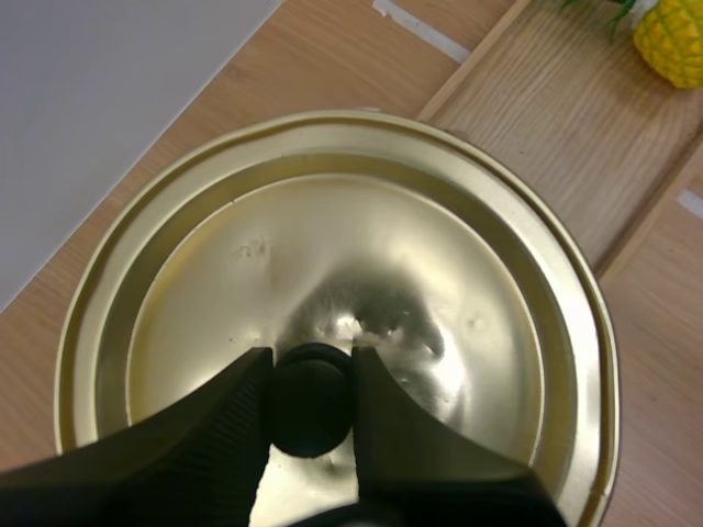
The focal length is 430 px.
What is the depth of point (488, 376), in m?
0.14
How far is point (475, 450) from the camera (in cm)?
6.8
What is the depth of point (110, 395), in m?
0.14
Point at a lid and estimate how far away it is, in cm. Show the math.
Location: (343, 230)
Opposite edges: (91, 263), (613, 339)
Span in pixels = sqrt((613 - 91)**2 + (339 - 263)**2) = 528 px
True span ~ 16.2 cm
Depth = focal length * true span / span in pixels = 430 * 16.2 / 528 = 13.2 cm
